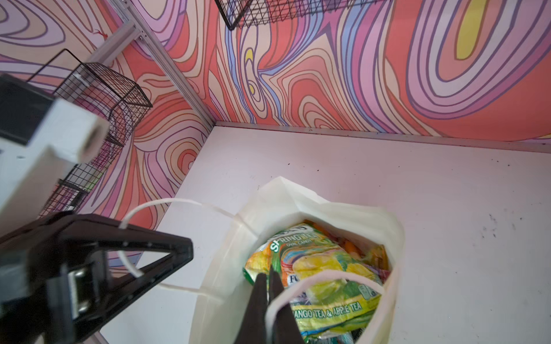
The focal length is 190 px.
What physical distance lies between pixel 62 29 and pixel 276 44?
1.625 ft

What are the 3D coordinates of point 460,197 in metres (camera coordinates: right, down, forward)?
(0.380, 0.049, 0.423)

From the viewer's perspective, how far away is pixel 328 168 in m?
0.545

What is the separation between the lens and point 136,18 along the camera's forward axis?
20.58 inches

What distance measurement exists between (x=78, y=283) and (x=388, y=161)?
1.866ft

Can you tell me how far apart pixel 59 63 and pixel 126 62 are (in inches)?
5.95

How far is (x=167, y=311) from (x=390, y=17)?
781 millimetres

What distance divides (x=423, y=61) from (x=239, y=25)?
40.8 centimetres

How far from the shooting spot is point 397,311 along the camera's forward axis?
0.363m

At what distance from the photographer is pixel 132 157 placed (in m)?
0.592

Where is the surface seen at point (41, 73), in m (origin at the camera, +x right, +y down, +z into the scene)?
(-0.514, -0.203, 0.395)

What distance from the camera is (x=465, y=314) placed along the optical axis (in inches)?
13.32

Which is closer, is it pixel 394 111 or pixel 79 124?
pixel 79 124

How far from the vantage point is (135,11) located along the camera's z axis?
516 mm

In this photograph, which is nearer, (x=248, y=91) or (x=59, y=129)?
(x=59, y=129)

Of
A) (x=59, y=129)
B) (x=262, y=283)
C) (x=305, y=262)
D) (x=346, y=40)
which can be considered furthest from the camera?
(x=346, y=40)

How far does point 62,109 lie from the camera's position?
10.6 centimetres

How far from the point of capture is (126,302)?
128 mm

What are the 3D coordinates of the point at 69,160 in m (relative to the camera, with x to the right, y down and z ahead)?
(-0.127, -0.007, 0.112)

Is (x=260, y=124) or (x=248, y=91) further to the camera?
(x=260, y=124)

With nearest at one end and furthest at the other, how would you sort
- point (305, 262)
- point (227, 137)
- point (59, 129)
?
point (59, 129), point (305, 262), point (227, 137)

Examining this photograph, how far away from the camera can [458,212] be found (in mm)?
411

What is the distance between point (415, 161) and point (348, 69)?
26.1cm
